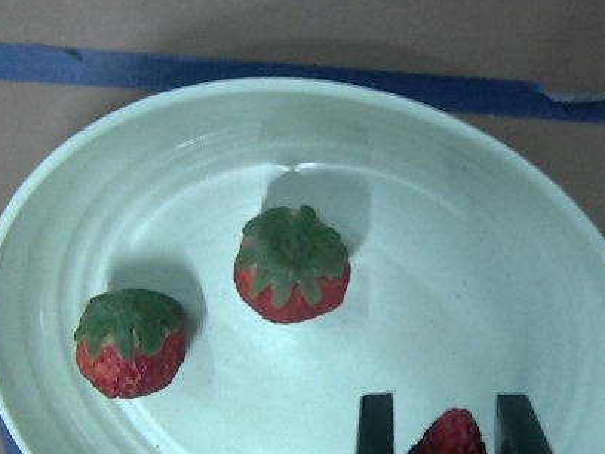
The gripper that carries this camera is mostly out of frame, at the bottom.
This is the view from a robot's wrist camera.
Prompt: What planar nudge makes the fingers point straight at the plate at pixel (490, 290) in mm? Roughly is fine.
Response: right: 15 mm and up: 21 mm

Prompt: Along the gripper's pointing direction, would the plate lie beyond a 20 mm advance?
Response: yes

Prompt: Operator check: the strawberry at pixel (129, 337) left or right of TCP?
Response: left

